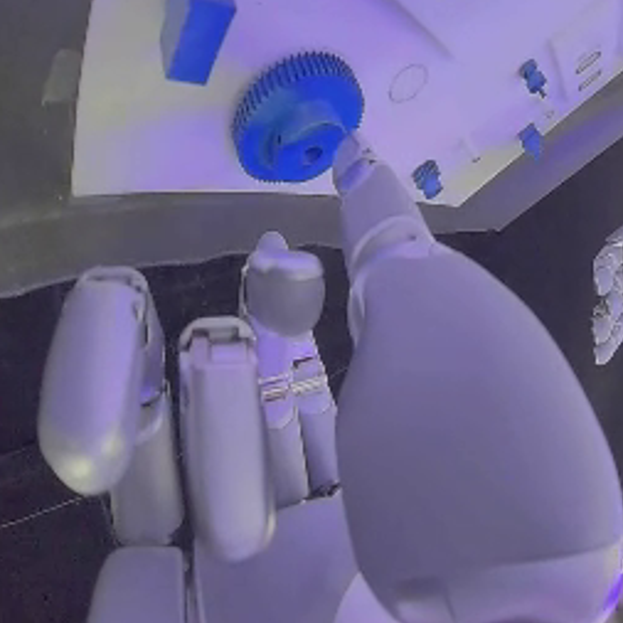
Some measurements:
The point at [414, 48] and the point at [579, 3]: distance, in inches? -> 4.6
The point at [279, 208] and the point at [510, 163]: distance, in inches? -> 11.3
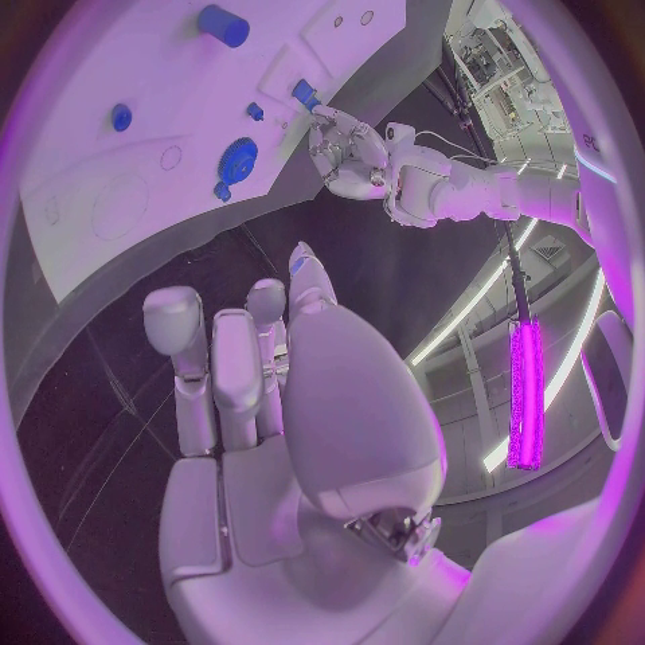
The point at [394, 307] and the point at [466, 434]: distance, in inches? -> 90.6
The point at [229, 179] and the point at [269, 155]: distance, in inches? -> 3.9
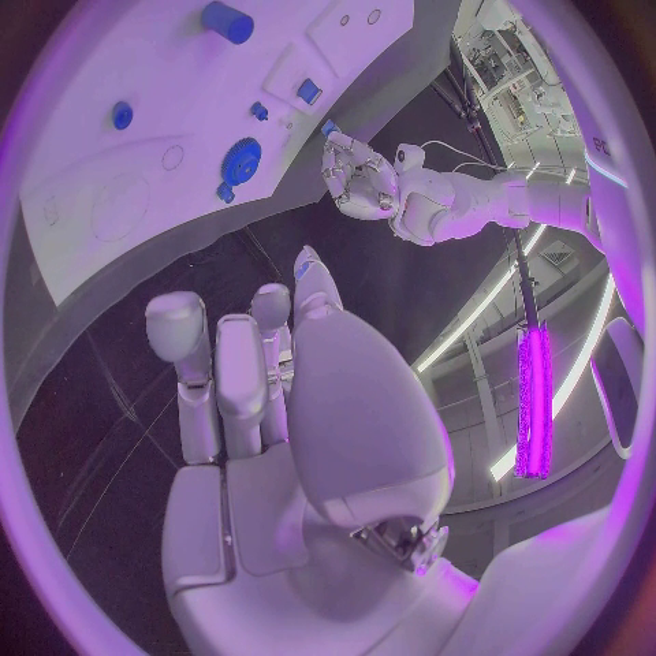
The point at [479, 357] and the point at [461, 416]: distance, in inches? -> 29.5
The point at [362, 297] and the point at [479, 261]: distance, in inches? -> 34.9
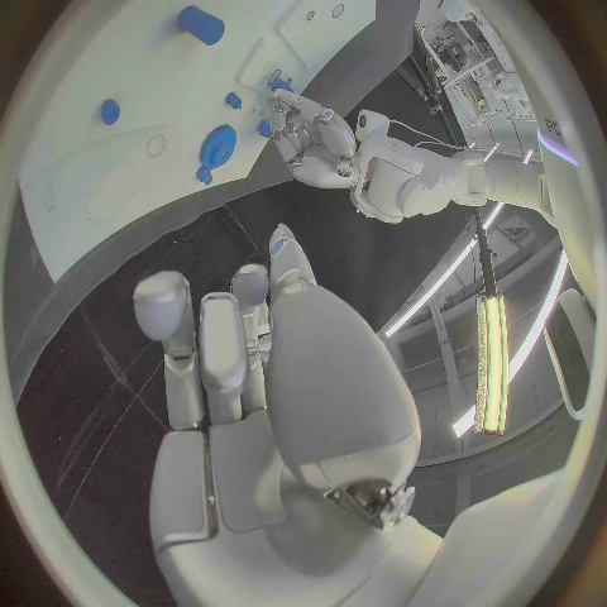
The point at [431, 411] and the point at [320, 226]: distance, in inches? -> 110.3
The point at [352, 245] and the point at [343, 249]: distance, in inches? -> 2.5
